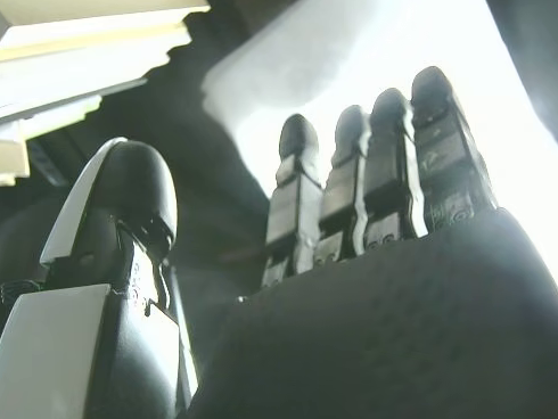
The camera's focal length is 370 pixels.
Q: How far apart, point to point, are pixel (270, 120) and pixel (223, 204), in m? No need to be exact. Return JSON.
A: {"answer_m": 0.37}
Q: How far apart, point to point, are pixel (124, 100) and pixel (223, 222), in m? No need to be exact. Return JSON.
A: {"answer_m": 0.43}
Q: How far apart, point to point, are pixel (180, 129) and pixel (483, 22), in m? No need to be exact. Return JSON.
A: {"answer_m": 0.80}
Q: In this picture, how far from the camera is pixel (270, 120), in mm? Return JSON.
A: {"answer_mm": 915}
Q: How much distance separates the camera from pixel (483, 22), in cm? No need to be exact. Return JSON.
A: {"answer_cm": 58}
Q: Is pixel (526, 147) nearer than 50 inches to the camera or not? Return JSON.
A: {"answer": true}
